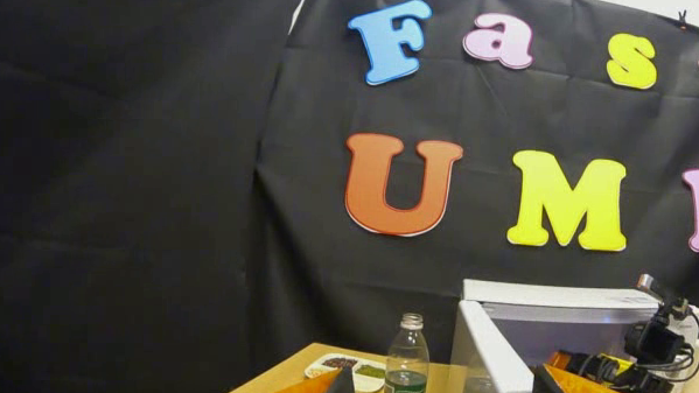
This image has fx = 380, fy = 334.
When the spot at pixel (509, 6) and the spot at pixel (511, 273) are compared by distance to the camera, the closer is the spot at pixel (511, 273).
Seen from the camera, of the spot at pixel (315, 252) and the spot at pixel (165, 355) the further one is the spot at pixel (315, 252).
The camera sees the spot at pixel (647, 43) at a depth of 33.5 inches.
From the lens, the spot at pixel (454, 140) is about 37.7 inches away.
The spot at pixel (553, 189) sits 34.1 inches from the camera.
